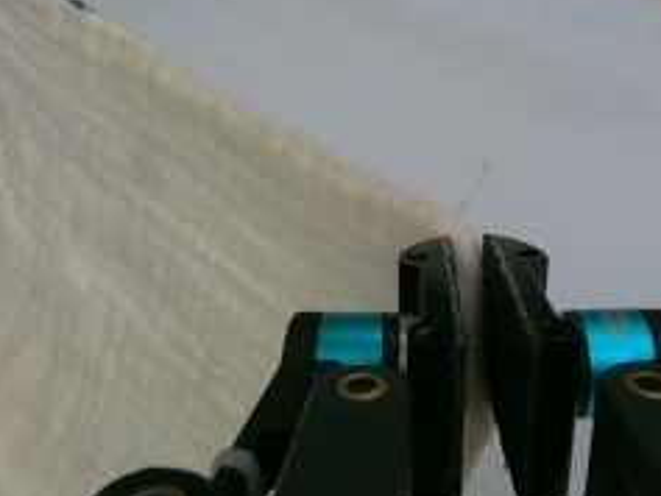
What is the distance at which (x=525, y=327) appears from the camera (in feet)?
0.26

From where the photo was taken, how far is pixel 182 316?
0.670 ft

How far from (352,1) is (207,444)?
215 mm

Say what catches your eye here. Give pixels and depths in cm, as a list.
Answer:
- cloth [65, 254]: 23.8 cm

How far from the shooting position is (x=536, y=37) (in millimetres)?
248

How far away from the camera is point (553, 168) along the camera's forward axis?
20.9cm

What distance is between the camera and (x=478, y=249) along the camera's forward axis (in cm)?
12.2

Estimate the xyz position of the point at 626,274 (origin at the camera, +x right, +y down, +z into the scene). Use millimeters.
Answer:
(92, 8, 180)

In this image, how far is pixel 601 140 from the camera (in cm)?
21.0

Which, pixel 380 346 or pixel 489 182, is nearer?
pixel 380 346

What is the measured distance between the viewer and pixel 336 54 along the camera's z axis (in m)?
0.28

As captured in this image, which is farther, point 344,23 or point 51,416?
point 344,23

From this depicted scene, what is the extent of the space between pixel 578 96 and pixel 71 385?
0.21 m

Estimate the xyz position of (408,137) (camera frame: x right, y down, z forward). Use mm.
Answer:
(31, -43, 236)

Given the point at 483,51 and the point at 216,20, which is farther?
the point at 216,20

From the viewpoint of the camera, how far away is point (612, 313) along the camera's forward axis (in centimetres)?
7.9

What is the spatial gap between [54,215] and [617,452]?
0.754 feet

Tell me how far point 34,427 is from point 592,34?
253 millimetres
